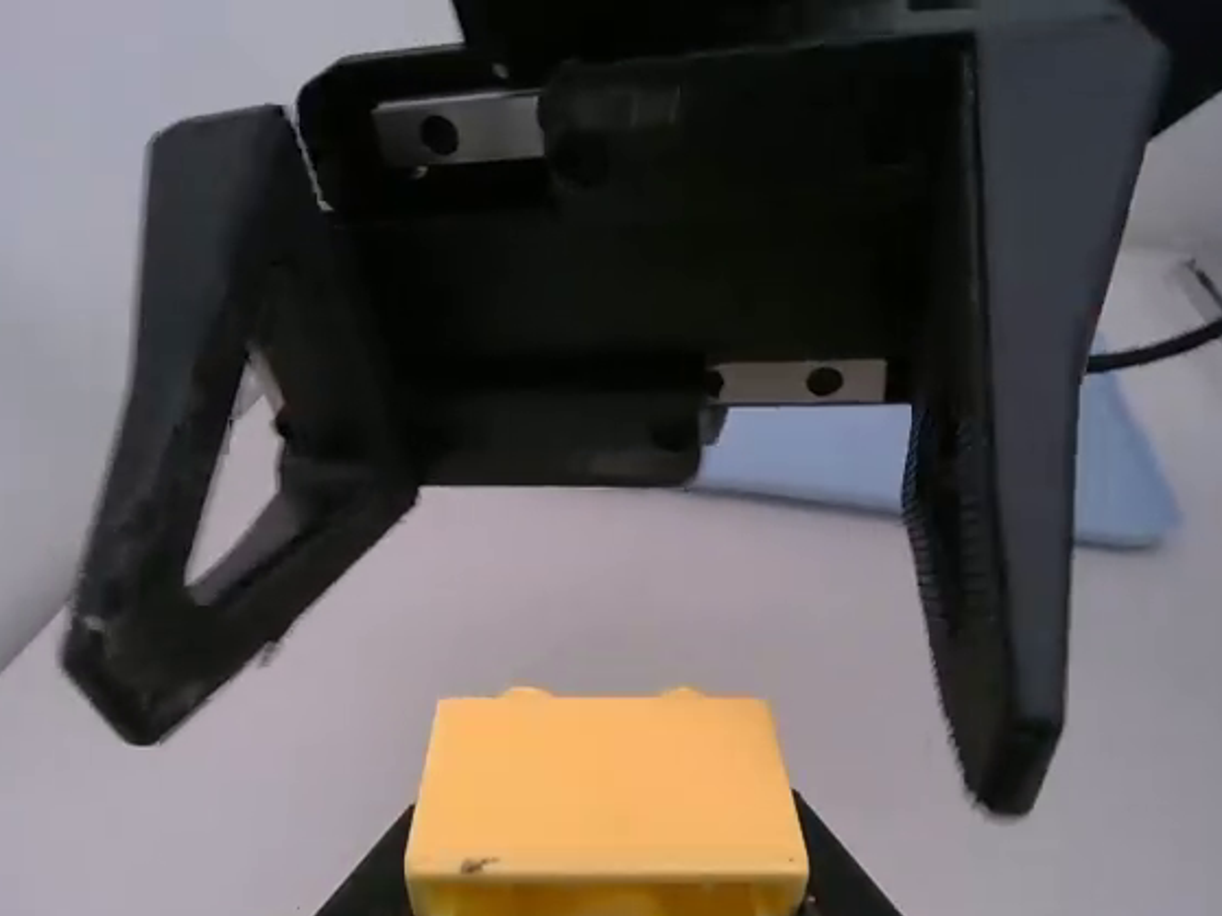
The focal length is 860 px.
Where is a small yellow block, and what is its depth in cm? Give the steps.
Pixel: (606, 862)
Edges: (407, 868), (805, 868)
Size in the image = 805 - 407 = 398 px
Actual size ≈ 3.1 cm
Depth = focal length * actual size / size in the image = 860 * 3.1 / 398 = 6.7 cm
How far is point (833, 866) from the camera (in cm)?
7.4
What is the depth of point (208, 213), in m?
0.102
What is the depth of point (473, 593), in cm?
43.2
